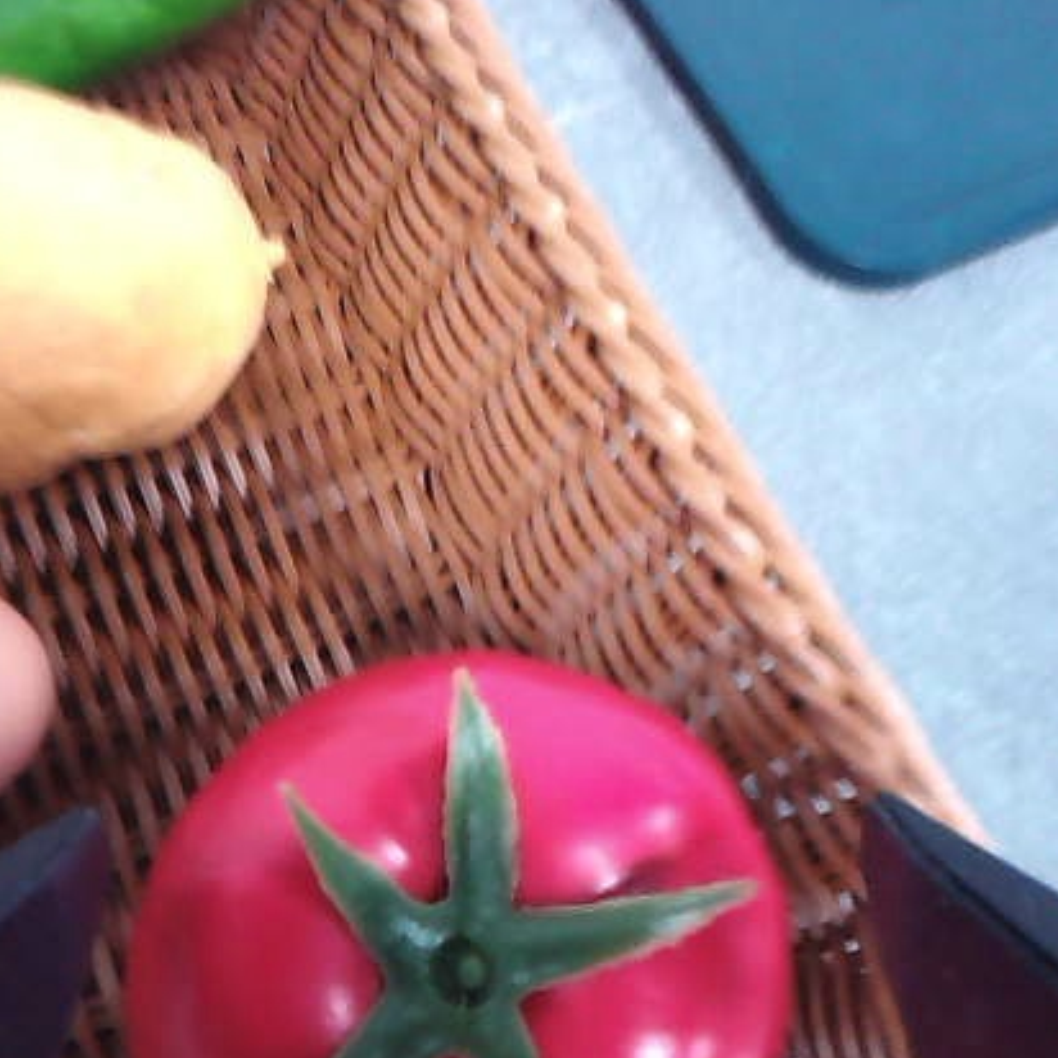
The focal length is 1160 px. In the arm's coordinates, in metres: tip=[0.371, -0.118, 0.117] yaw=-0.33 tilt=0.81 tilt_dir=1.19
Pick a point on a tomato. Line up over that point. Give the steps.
Tomato: at (260, 974)
Where the gripper would land: (495, 847)
Gap right in the picture ≈ -0.025 m
Gap up in the picture ≈ -0.013 m
Picture right, in the arm's axes = (cos(yaw), sin(yaw)) = (cos(-0.33), sin(-0.33)) = (0.946, -0.324)
Picture up, in the arm's axes = (-sin(yaw), cos(yaw)) = (0.324, 0.946)
Move = gap right × picture right + gap up × picture up = -0.025 × (0.946, -0.324) + (-0.013) × (0.324, 0.946) = (-0.028, -0.004) m
Target = tip + move = (0.371, -0.118) + (-0.028, -0.004) = (0.343, -0.122) m
Length of the move = √((-0.028)² + (-0.004)²) = 0.028 m
Already lined up (within 0.02 m)? 0.028 ≥ 0.02, so no
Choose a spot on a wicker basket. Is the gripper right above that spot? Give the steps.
Wicker basket: at (466, 448)
Where the gripper would land: (495, 847)
Gap right in the picture ≈ -0.003 m
Gap up in the picture ≈ 0.082 m
Picture right, in the arm's axes = (cos(yaw), sin(yaw)) = (cos(-0.33), sin(-0.33)) = (0.946, -0.324)
Picture up, in the arm's axes = (-sin(yaw), cos(yaw)) = (0.324, 0.946)
Move = gap right × picture right + gap up × picture up = -0.003 × (0.946, -0.324) + 0.082 × (0.324, 0.946) = (0.024, 0.079) m
Target = tip + move = (0.371, -0.118) + (0.024, 0.079) = (0.395, -0.039) m
Length of the move = √(0.024² + 0.079²) = 0.083 m
Lined up (within 0.02 m)? 0.083 ≥ 0.02, so no
